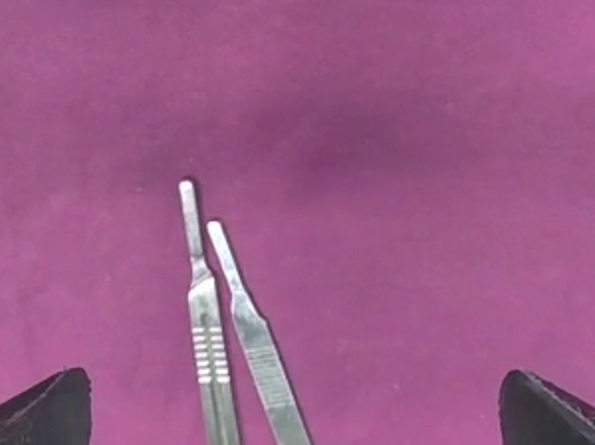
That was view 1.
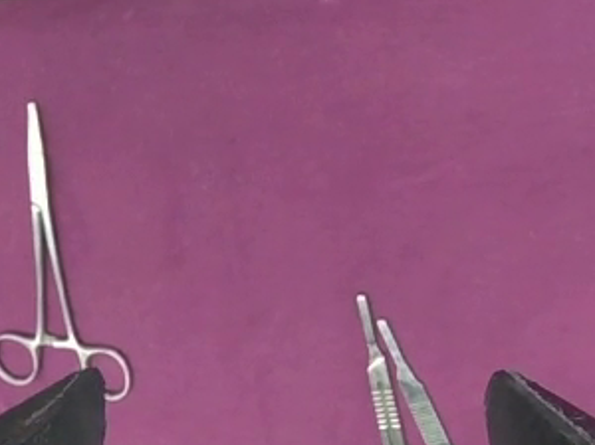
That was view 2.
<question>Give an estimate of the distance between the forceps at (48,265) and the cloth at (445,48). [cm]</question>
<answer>19.3 cm</answer>
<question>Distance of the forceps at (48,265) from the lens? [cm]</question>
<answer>34.6 cm</answer>
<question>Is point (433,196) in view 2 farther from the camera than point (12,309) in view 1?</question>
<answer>yes</answer>
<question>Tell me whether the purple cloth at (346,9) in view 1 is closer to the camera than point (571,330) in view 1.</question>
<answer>yes</answer>
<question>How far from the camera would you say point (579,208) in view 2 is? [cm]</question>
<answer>28.5 cm</answer>
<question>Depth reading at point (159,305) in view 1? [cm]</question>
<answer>22.8 cm</answer>
